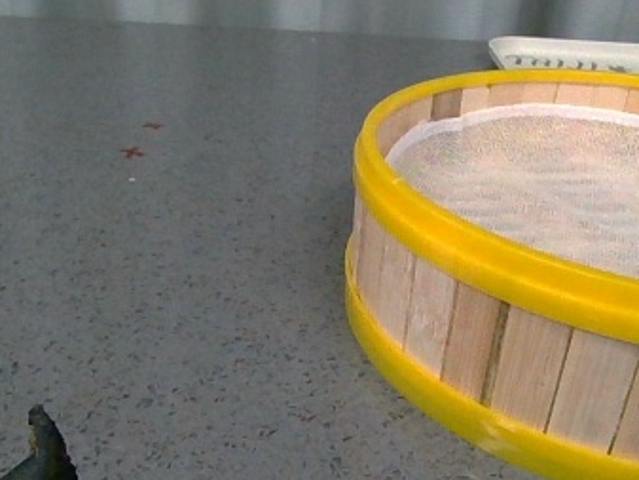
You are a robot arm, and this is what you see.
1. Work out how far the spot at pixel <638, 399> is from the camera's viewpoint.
about 192 mm
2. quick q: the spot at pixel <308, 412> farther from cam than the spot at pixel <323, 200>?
nope
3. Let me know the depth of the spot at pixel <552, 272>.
about 192 mm
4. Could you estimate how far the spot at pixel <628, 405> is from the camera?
about 193 mm
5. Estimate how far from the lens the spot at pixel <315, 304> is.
about 294 mm
